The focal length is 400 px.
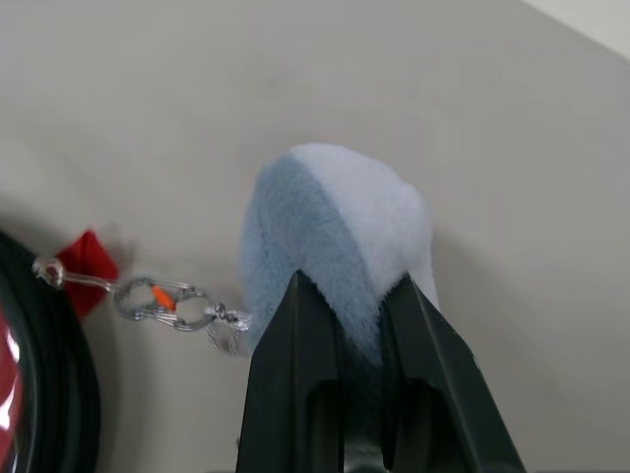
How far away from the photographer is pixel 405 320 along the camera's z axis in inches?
2.61

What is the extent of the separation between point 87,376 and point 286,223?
0.09m

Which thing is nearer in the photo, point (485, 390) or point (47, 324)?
point (485, 390)

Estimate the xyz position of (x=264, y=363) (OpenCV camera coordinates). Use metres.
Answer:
(-0.008, 0.020, 0.062)

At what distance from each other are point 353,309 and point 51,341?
0.10 metres

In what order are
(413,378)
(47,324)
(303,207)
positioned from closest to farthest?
(413,378) → (303,207) → (47,324)

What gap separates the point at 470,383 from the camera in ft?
0.20

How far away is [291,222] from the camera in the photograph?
85mm

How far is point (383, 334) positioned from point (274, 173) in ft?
0.15

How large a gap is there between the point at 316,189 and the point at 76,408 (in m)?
0.10

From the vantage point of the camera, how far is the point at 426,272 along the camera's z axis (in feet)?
0.28

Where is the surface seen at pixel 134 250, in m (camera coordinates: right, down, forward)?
(-0.064, 0.005, 0.138)

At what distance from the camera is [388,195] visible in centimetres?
8.7

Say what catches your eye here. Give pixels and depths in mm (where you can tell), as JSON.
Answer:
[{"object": "blue plush charm", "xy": [333, 217], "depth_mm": 76}, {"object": "small metal chain", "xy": [162, 298]}]

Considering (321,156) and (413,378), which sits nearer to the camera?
(413,378)

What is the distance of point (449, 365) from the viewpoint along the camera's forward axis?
62mm

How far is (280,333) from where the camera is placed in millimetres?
65

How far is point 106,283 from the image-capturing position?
0.13 meters
